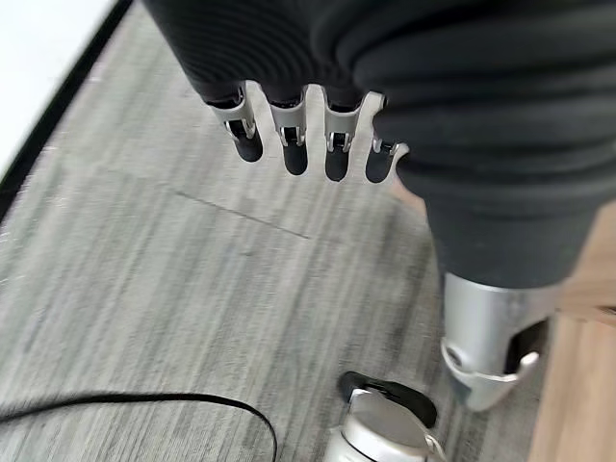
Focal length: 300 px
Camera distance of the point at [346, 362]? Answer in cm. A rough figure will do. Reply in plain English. Around 56 cm.
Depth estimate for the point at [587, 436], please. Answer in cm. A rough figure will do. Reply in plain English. About 47 cm.
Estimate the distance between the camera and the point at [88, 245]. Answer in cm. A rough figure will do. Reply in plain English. I'd estimate 62 cm.
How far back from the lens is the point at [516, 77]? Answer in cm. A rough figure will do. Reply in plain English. Its depth is about 4 cm.
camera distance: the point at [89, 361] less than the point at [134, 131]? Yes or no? yes
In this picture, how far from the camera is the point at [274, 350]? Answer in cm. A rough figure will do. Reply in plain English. About 57 cm from the camera.
